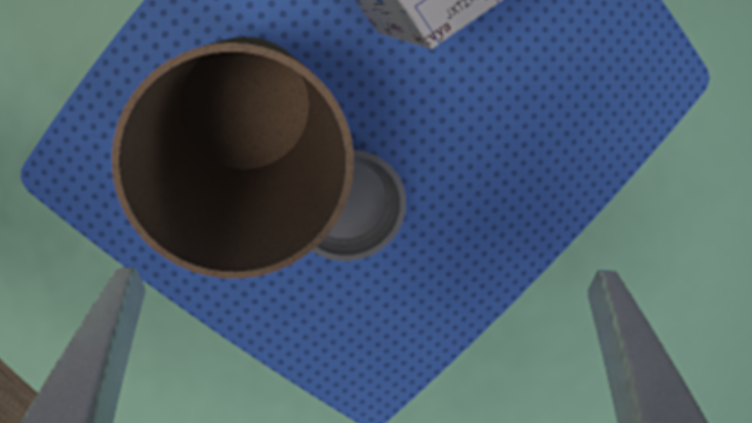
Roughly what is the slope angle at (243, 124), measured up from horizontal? 0°.
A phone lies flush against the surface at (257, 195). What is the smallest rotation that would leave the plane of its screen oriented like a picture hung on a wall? 2°.
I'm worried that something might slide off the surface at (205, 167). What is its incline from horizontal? 87°.
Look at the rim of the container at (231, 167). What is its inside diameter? 9.3 cm.
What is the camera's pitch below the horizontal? 67°.
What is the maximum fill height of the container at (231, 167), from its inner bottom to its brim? 14.1 cm.
